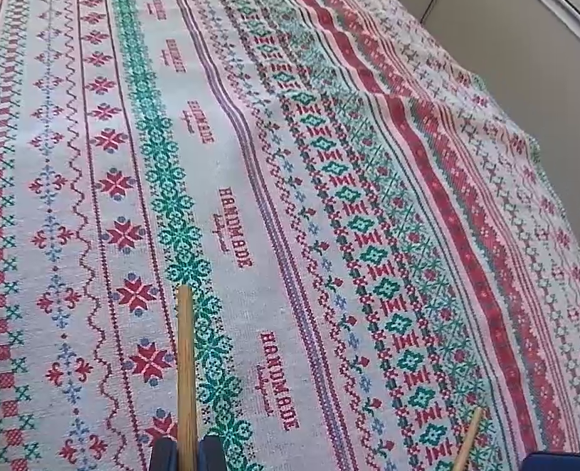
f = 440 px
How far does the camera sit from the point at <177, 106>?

Depth: 8 in.

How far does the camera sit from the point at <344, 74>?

Depth: 10 in.

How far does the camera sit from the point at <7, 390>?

Depth: 4 in.

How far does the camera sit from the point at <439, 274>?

Depth: 8 in.

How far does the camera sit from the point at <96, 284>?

Depth: 5 in.

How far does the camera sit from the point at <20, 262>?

Depth: 5 in.

